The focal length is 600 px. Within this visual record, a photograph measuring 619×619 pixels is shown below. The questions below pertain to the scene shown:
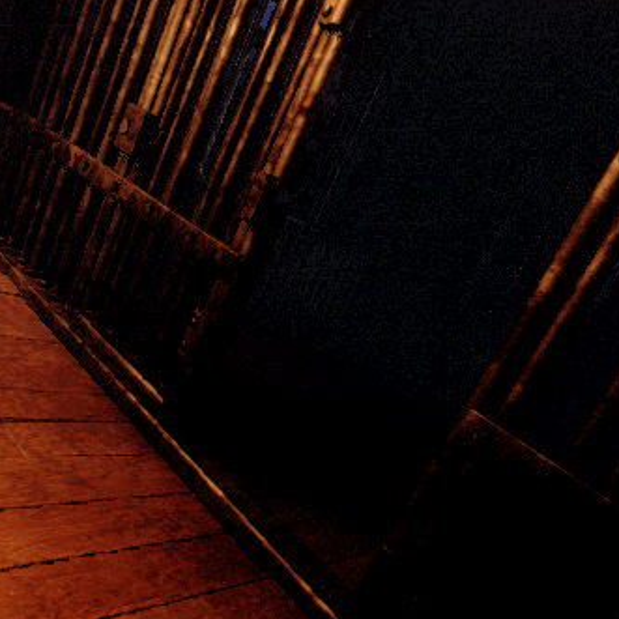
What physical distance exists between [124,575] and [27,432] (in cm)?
75

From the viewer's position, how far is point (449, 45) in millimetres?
6196

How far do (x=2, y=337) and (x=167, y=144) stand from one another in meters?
1.17

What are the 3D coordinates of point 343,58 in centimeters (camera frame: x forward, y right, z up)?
(223, 11, 86)

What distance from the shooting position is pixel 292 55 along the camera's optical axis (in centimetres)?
242

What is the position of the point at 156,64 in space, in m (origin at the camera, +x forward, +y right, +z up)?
(2.91, -0.71, 1.10)

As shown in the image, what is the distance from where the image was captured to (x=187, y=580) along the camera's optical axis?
174cm

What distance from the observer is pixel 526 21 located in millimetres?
6183

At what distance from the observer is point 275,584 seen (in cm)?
189

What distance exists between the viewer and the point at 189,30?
2.83 metres

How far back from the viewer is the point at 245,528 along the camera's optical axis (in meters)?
2.03

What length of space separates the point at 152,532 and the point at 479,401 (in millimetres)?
1127

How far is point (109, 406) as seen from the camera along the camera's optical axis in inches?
102

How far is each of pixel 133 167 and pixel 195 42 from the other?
616mm

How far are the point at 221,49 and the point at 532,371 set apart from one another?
189 centimetres

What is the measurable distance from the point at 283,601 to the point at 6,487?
0.94 meters

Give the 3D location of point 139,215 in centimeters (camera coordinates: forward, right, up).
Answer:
(277, -77, 40)

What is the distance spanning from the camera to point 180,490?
220 cm
